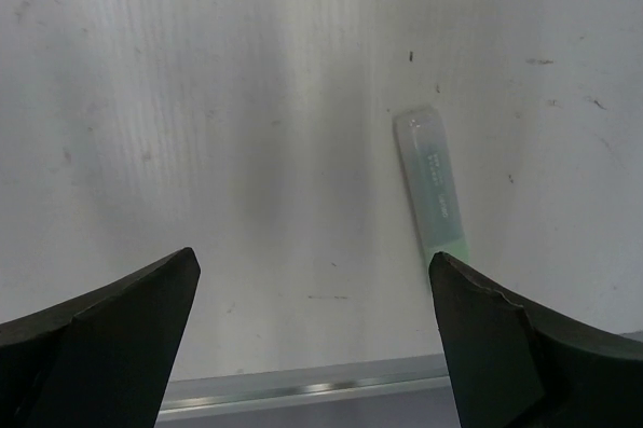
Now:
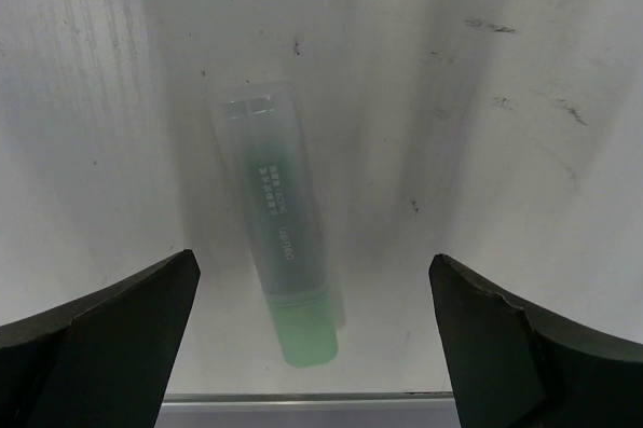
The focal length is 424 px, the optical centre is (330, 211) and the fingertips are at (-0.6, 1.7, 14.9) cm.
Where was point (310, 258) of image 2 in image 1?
[455, 217]
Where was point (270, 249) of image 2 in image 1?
[431, 213]
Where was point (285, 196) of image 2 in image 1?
[442, 173]
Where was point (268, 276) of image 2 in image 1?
[430, 232]
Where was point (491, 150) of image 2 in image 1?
[552, 134]
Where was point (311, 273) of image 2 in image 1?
[457, 227]
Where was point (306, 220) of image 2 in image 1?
[452, 190]
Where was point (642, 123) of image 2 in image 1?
[640, 103]
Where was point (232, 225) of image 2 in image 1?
[403, 203]
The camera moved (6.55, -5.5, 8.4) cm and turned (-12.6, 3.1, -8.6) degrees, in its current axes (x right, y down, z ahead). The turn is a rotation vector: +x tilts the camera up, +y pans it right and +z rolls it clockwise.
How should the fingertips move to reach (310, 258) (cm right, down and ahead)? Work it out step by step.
In image 1: (455, 217)
Lens distortion: small
Corrected for the turn = (455, 217) rotated by (12.6, -3.1, 8.6) degrees = (437, 141)
Shift in x = 437 - 310 = 127 px
Pixels from centre = 437 - 330 = 107 px
Depth = (focal length × move right - pixels from centre × move ahead) / shift = (424 × 6.55 - 107 × 8.4) / 127 = (2777.2 - 898.8) / 127 = 1878.4 / 127 = 14.8 cm
Right of the camera = (x - centre x) × depth / focal length = (310 - 330) × 14.8 / 424 = -0.7 cm
Down from the camera = (y - centre y) × depth / focal length = (258 - 211) × 14.8 / 424 = 1.6 cm
Offset = (right, down, depth) - fingertips = (-0.7, 1.6, 14.8) - (-0.6, 1.7, 14.9) = (-0.1, -0.1, -0.1) cm
Between the fingers? yes
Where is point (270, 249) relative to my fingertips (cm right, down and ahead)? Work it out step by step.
In image 1: (431, 213)
Lens distortion: small
Corrected for the turn = (431, 213) rotated by (12.6, -3.1, 8.6) degrees = (414, 133)
Shift in x = 414 - 270 = 144 px
Pixels from centre = 414 - 330 = 84 px
Depth = (focal length × move right - pixels from centre × move ahead) / shift = (424 × 6.55 - 84 × 8.4) / 144 = (2777.2 - 705.6) / 144 = 2071.6 / 144 = 14.4 cm
Right of the camera = (x - centre x) × depth / focal length = (270 - 330) × 14.4 / 424 = -2.0 cm
Down from the camera = (y - centre y) × depth / focal length = (249 - 211) × 14.4 / 424 = 1.3 cm
Offset = (right, down, depth) - fingertips = (-2.0, 1.3, 14.4) - (-0.6, 1.7, 14.9) = (-1.4, -0.4, -0.5) cm
Between the fingers? yes
